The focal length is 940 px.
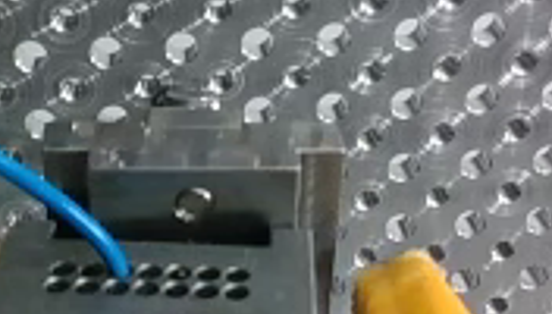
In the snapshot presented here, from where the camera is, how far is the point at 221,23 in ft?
0.802

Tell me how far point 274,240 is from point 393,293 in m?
0.016

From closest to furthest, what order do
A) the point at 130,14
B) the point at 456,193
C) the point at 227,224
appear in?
the point at 227,224 < the point at 130,14 < the point at 456,193

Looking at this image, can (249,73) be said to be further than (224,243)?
Yes

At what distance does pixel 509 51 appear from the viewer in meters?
0.256

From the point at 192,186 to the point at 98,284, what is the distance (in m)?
0.017

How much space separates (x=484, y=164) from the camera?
0.272 meters

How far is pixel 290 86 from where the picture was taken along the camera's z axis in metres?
0.255

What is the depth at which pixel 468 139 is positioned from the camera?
268mm

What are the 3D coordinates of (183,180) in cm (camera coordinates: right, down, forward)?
(-1.2, 0.3, 12.0)

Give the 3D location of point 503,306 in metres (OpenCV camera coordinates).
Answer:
(0.069, 0.045, 0.298)

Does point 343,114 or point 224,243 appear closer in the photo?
point 224,243

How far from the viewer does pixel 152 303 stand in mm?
113

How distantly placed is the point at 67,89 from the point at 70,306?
0.472 feet

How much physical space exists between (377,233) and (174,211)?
0.164m

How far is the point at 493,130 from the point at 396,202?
3.3 centimetres

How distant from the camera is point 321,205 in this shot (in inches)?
5.06

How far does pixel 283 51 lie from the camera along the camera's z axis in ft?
0.820

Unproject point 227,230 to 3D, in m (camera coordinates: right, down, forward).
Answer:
(-0.006, 0.010, 0.123)

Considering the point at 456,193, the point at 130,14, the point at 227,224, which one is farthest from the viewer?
the point at 456,193

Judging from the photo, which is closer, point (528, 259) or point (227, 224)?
point (227, 224)

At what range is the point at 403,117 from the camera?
26.2 centimetres

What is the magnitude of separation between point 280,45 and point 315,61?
10mm
